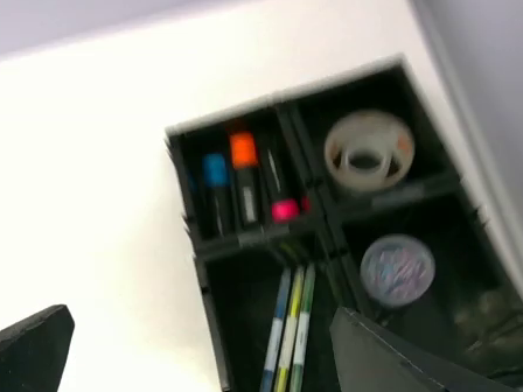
**At which pixel can you see the pale tape roll, and how far away, in m?**
(368, 149), 0.48 metres

**Distance of the black organiser tray at (207, 274) from the gripper fingertips? Report lengths in m.**
Approximately 0.25 metres.

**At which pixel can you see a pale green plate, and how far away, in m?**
I can't tell, because I don't see any pale green plate.

